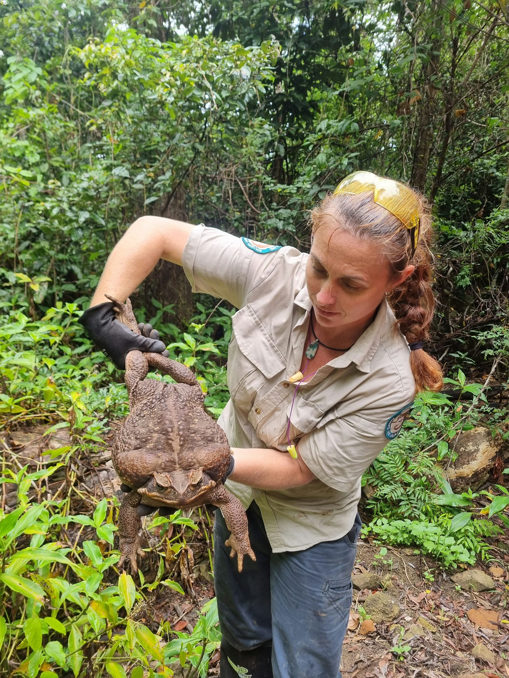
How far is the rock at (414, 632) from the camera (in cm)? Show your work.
Endpoints: (403, 637), (424, 631)
Real size ≈ 16.8 cm
Apparent size = sqrt((424 - 403)^2 + (637 - 631)^2) = 22 px
Focal length ≈ 420 px
Depth = focal length * real size / apparent size = 420 * 16.8 / 22 = 320.7 cm
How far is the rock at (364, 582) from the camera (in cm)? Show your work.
Endpoints: (351, 581), (378, 581)
Real size ≈ 22.7 cm
Apparent size = 378 - 351 = 27 px
Depth = focal length * real size / apparent size = 420 * 22.7 / 27 = 353.1 cm
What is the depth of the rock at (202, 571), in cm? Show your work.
Endpoints: (205, 559), (205, 580)
Real size ≈ 17.5 cm
Apparent size = 580 - 559 = 21 px
Depth = focal length * real size / apparent size = 420 * 17.5 / 21 = 350.0 cm
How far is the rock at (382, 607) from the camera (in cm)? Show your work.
Endpoints: (364, 607), (400, 607)
Real size ≈ 28.6 cm
Apparent size = 400 - 364 = 36 px
Depth = focal length * real size / apparent size = 420 * 28.6 / 36 = 333.7 cm
